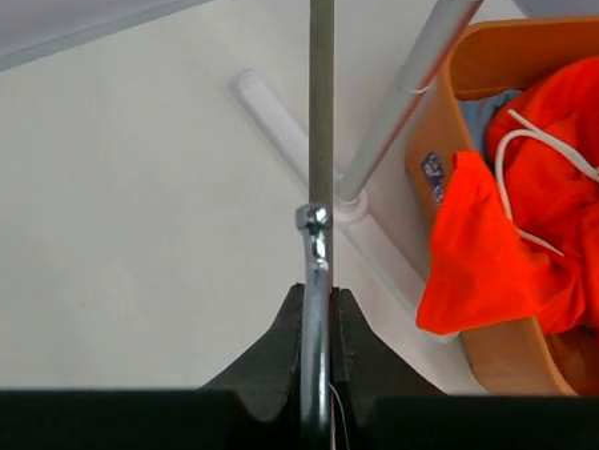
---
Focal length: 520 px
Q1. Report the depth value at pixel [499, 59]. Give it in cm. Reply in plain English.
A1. The scene depth at pixel [499, 59] is 55.0cm.

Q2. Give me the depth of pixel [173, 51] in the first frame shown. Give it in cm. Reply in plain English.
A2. Looking through the camera, pixel [173, 51] in the first frame shown is about 62.1cm away.

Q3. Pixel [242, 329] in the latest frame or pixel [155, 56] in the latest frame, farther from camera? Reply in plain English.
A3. Looking at pixel [242, 329] in the latest frame and pixel [155, 56] in the latest frame, the one further back is pixel [155, 56] in the latest frame.

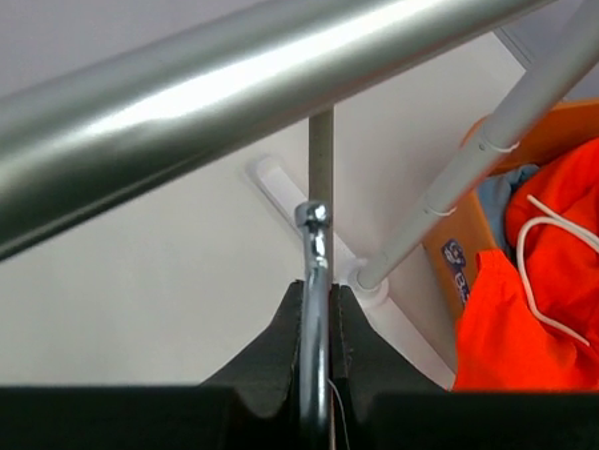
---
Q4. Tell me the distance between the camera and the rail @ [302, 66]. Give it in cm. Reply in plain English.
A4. The camera is separated from the rail @ [302, 66] by 8.5cm.

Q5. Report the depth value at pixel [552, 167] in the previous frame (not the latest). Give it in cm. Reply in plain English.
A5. The scene depth at pixel [552, 167] in the previous frame (not the latest) is 48.4cm.

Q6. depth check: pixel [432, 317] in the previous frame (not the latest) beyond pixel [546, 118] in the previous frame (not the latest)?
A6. no

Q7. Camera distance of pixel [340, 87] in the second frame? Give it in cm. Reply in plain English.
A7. The distance between the lens and pixel [340, 87] in the second frame is 9.1cm.

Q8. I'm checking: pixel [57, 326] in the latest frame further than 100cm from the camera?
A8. no

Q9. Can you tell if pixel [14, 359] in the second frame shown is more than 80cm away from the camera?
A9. no

